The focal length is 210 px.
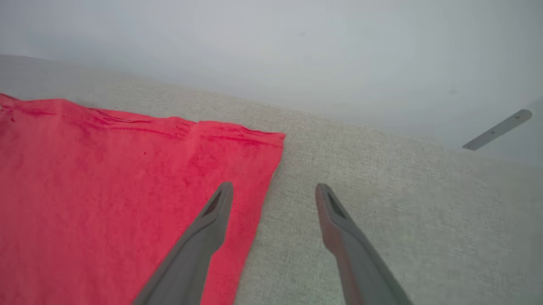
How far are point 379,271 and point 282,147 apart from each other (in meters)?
0.165

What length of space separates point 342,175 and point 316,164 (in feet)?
0.088

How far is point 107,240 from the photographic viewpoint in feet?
0.569

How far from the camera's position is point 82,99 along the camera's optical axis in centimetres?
25.9

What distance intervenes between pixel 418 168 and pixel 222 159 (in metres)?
0.202

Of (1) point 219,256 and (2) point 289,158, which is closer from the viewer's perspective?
(1) point 219,256

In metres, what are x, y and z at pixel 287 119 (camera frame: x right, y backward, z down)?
(0.019, -0.244, -0.038)

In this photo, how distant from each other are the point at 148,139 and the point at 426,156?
300mm

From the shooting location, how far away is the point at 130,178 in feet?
0.662

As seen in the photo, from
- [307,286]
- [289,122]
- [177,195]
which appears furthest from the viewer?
[289,122]

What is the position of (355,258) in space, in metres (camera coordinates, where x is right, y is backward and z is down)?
(0.027, -0.067, 0.034)

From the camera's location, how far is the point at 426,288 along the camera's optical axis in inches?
6.32

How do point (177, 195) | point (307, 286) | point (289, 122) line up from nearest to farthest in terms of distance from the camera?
point (307, 286)
point (177, 195)
point (289, 122)

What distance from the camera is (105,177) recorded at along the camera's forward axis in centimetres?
20.2

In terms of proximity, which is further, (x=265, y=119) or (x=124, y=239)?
(x=265, y=119)

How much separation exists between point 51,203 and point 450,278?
35.8cm

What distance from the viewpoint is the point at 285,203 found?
189 millimetres

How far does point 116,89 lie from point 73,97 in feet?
0.185

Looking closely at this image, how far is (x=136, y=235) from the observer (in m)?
0.175

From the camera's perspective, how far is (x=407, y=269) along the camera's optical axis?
0.545ft

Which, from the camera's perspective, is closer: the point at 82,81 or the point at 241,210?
the point at 241,210

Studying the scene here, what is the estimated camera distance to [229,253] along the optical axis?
0.170m

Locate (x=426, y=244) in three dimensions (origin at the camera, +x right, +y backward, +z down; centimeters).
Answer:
(13.4, -17.6, 8.0)
